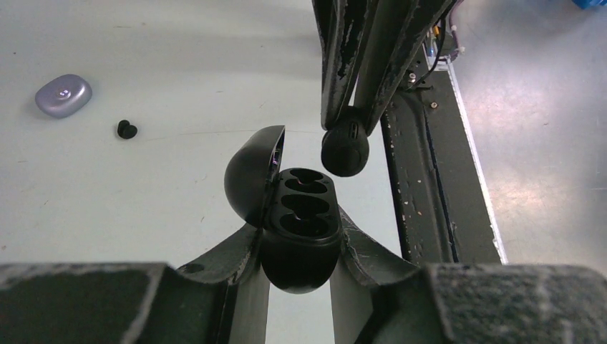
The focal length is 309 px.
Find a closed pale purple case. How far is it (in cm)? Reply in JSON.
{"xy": [64, 95], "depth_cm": 38.9}
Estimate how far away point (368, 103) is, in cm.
10.0
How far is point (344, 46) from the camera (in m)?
0.087
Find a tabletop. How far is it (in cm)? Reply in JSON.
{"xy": [180, 64], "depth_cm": 45.6}
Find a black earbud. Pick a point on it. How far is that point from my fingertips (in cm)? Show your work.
Where the fingertips would meet: pixel (302, 212), depth ≈ 14.9 cm
Black earbud: pixel (345, 150), depth ≈ 10.2 cm
Ahead = object depth − fingertip depth = 10.2 − 14.9 = -4.7 cm
Right of the fingertips ≈ 1.5 cm
Down from the fingertips ≈ -2.6 cm
Distance = √(ahead² + right² + down²) = √((-4.7)² + 1.5² + (-2.6)²) = 5.6 cm
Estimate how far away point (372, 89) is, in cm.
9.6
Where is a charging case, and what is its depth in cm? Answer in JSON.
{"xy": [299, 222], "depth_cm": 10.1}
